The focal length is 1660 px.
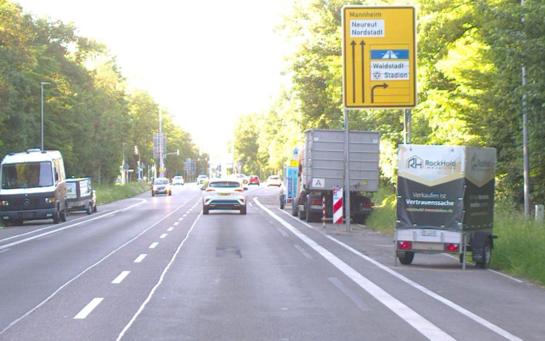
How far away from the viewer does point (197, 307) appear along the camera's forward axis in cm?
1972

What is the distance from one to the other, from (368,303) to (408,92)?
88.5 feet

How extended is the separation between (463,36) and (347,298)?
38.1 m

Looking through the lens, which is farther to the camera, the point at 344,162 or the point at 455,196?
the point at 344,162

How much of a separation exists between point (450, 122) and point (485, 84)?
22.6 feet

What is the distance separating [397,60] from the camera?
4717 cm

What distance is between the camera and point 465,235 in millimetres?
28679

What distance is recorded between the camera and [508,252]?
30.8 metres

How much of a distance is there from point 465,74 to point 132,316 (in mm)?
48774

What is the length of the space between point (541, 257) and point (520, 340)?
439 inches

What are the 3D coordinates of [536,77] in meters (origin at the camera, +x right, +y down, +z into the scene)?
(8.20, -2.87, 51.79)

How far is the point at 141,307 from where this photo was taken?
1977cm

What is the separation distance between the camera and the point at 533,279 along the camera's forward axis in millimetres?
27140

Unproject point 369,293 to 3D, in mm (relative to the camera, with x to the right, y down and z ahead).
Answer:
(1332, 1661, 22671)

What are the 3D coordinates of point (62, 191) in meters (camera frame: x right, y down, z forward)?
(-7.64, 0.77, 60.19)

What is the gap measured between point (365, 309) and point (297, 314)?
112 cm

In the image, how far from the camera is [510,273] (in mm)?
28311

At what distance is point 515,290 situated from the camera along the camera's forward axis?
24.1m

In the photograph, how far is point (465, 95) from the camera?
7139 cm
